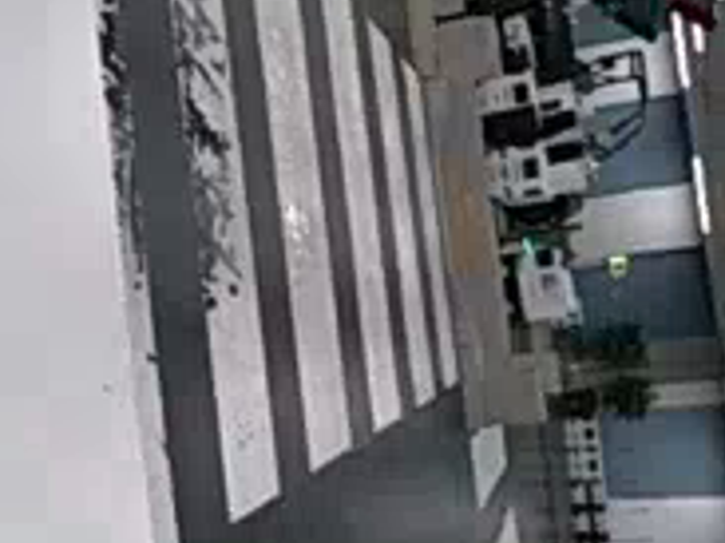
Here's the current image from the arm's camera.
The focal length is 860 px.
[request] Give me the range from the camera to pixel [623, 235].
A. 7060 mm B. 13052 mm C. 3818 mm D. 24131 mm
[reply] B
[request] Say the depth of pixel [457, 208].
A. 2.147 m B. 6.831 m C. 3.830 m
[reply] B
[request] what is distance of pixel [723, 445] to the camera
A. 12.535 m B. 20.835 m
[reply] A
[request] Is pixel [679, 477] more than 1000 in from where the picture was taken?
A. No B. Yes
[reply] A
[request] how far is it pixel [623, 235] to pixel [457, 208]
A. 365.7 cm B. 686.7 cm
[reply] B
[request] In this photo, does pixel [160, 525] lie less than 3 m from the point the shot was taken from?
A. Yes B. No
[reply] A
